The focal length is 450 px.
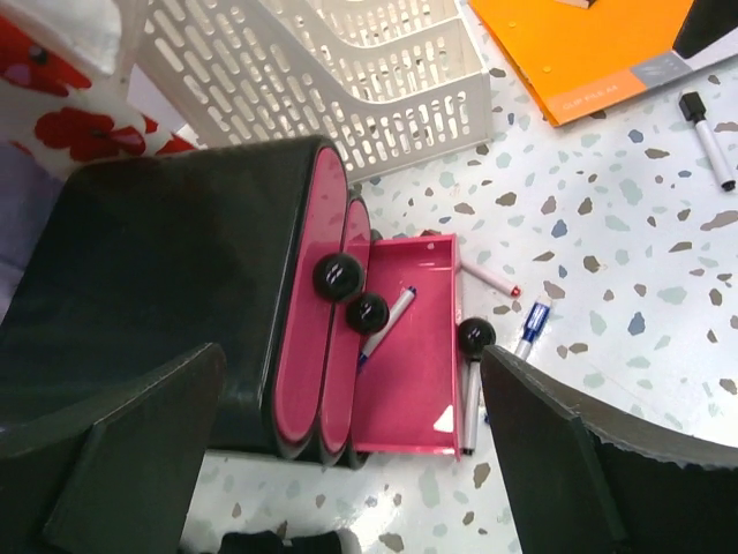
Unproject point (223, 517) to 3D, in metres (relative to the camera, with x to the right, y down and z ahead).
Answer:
(-0.127, 0.197, 0.370)

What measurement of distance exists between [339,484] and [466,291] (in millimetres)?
192

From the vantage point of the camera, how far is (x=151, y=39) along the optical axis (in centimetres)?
30.9

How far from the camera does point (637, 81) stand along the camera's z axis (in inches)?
16.75

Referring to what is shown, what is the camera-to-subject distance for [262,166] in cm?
27.0

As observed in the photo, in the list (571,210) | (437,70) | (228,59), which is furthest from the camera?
(437,70)

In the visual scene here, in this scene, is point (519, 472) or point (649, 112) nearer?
point (519, 472)

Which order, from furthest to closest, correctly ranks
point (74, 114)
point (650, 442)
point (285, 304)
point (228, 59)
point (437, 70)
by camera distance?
point (437, 70), point (228, 59), point (74, 114), point (285, 304), point (650, 442)

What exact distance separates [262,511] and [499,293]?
26.8 centimetres

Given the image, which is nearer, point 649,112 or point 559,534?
point 559,534

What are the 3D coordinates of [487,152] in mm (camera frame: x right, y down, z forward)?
(112, -129, 454)

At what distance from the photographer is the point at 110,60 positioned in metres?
0.252

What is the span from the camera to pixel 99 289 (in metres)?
0.262

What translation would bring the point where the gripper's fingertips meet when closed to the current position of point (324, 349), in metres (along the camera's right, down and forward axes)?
(-0.023, 0.016, 0.121)

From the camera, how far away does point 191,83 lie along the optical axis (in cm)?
34.8

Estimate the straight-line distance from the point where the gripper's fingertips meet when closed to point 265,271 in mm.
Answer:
105

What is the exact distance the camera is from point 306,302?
249mm

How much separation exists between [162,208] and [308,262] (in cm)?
10.5

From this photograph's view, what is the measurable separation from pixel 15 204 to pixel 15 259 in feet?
0.113

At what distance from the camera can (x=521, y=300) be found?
14.97 inches

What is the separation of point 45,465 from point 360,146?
0.403 metres

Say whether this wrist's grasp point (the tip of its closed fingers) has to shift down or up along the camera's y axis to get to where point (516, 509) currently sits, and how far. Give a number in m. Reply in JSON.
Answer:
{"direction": "down", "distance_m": 0.034}

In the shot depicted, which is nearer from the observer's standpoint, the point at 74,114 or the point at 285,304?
the point at 285,304

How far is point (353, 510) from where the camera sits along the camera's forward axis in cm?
34.5

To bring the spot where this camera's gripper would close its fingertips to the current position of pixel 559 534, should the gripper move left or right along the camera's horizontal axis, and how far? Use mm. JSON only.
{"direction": "right", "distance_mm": 44}

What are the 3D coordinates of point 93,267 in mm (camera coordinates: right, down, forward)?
(-172, -8, 272)

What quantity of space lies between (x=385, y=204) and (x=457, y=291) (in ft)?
0.480
